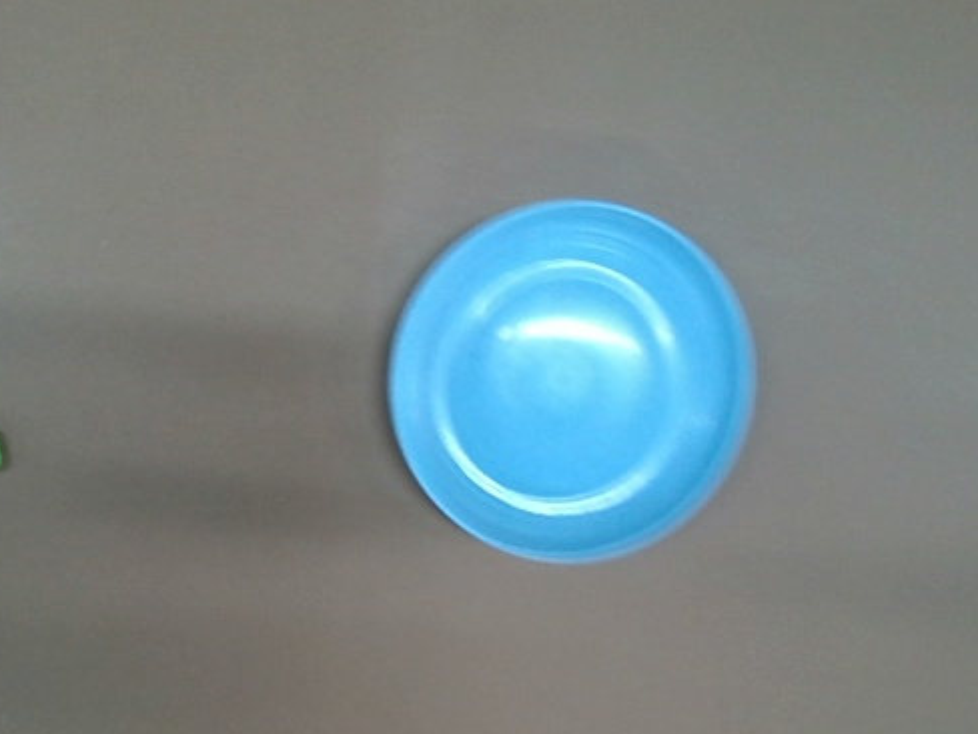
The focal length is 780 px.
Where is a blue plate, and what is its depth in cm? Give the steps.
Pixel: (572, 368)
Edge pixels: (389, 381), (754, 381)
Apparent size = 754 - 389 = 365 px
Physical size ~ 20.0 cm
Distance from the camera = focal length * physical size / apparent size = 780 * 20.0 / 365 = 42.7 cm
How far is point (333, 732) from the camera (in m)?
0.49
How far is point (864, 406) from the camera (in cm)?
45.3
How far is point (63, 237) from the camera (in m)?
0.43
